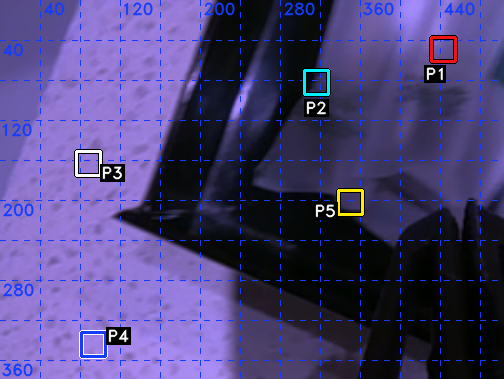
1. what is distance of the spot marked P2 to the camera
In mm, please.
268 mm
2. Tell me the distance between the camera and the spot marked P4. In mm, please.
311 mm
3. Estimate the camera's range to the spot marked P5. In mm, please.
263 mm
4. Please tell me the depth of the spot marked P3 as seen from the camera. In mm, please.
316 mm
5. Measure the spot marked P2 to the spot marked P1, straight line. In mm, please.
41 mm
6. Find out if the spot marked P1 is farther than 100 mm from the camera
yes
